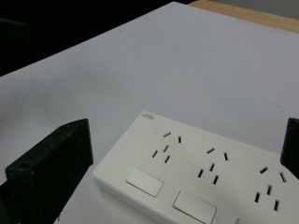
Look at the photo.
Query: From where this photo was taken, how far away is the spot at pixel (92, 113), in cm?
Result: 27.4 cm
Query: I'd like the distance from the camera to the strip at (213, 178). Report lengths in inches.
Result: 6.1 in
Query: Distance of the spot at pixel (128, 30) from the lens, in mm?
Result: 443 mm
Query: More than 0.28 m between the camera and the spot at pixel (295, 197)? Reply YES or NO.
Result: NO
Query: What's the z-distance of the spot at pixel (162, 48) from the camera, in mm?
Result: 361 mm
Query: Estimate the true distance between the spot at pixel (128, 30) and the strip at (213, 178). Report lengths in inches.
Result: 14.9 in
